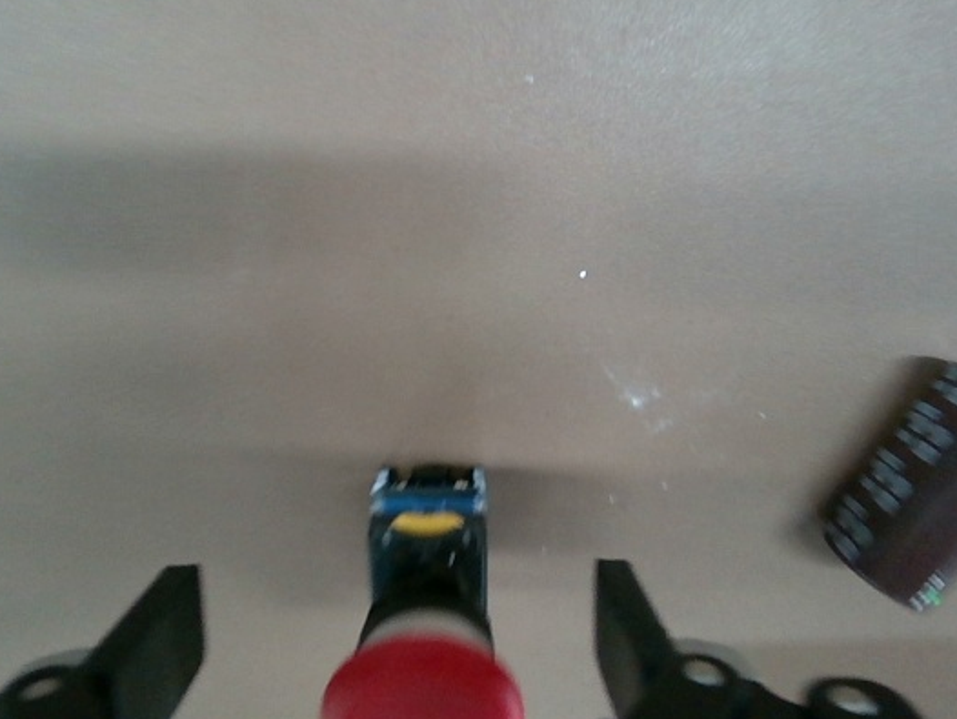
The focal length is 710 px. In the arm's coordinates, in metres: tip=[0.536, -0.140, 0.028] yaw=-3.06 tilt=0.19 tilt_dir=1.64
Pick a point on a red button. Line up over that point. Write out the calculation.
Red button: pixel (424, 690)
Going straight down, the gripper lands at: (401, 582)
Offset right in the picture ≈ 0.006 m
Offset up in the picture ≈ 0.003 m
Picture right, in the arm's axes = (cos(yaw), sin(yaw)) = (cos(-3.06), sin(-3.06)) = (-0.997, -0.082)
Picture up, in the arm's axes = (-sin(yaw), cos(yaw)) = (0.082, -0.997)
Move = offset right · picture right + offset up · picture up = 0.006 · (-0.997, -0.082) + 0.003 · (0.082, -0.997) = (-0.006, -0.003) m
Target = tip + move = (0.536, -0.140) + (-0.006, -0.003) = (0.530, -0.143) m
Length of the move = √((-0.006)² + (-0.003)²) = 0.007 m
Lined up already (within 0.02 m)? 0.007 < 0.02, so yes
